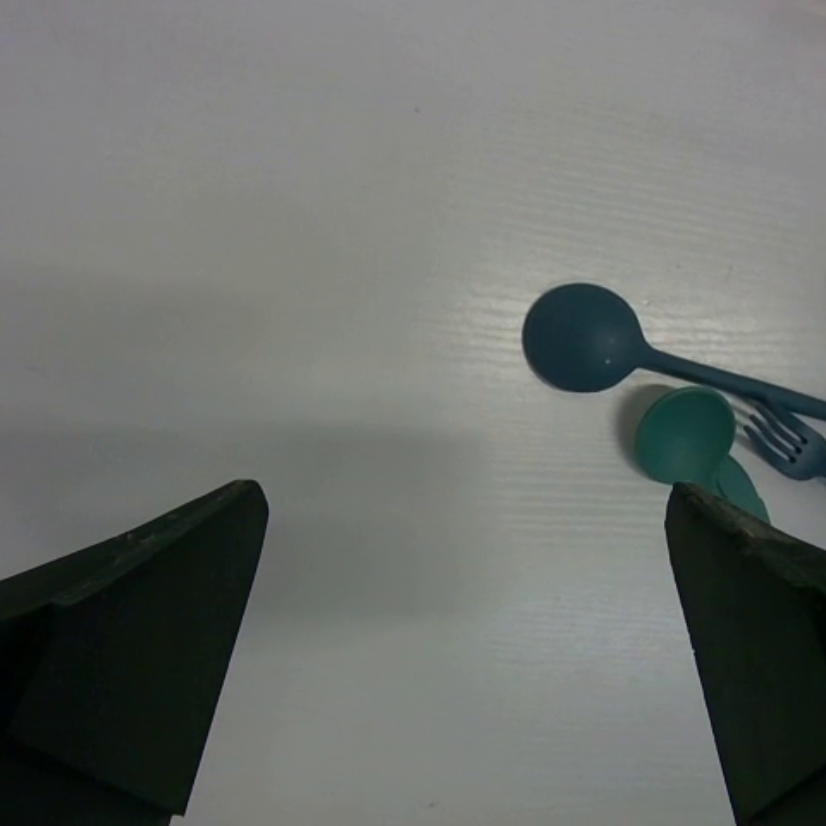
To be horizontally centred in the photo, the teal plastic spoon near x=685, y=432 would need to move left.
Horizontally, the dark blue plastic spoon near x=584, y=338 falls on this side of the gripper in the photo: right
